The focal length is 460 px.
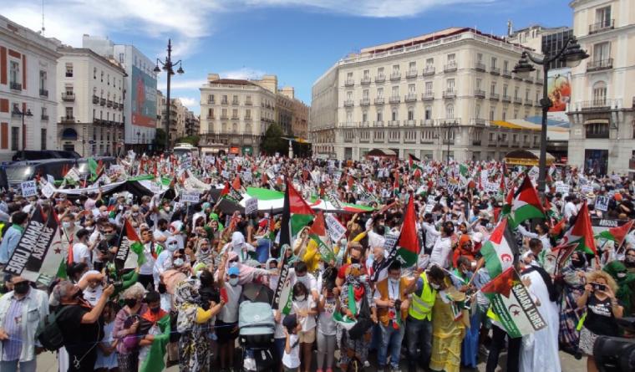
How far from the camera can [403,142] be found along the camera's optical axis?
5638 centimetres

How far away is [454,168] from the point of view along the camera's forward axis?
24156 millimetres

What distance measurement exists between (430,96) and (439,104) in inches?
59.0

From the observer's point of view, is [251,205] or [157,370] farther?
[251,205]

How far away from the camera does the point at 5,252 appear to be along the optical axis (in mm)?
7258

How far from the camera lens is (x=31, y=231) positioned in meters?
5.45

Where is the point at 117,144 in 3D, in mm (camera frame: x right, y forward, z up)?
(-25829, 59750, 5392)

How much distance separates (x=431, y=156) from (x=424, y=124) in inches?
155

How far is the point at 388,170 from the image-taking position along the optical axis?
1014 inches

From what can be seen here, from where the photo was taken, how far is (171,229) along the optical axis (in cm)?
877

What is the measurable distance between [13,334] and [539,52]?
214 feet

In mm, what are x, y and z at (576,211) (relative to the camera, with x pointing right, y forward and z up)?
(6668, 11898, -644)

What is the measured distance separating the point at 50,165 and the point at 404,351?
16.8m

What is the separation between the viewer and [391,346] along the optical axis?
5.75 meters

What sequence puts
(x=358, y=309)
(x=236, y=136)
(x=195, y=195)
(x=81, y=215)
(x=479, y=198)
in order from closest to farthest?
(x=358, y=309) < (x=81, y=215) < (x=195, y=195) < (x=479, y=198) < (x=236, y=136)

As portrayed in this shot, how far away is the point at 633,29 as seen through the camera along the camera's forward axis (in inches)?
1314

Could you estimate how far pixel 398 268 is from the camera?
5602mm

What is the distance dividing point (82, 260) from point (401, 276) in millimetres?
4461

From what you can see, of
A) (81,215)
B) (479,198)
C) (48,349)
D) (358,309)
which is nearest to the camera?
(48,349)

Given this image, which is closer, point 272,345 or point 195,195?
point 272,345

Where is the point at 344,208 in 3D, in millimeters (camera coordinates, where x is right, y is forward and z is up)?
(699, 11922, -581)

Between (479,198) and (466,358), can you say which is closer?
(466,358)

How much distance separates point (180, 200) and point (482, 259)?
761 centimetres
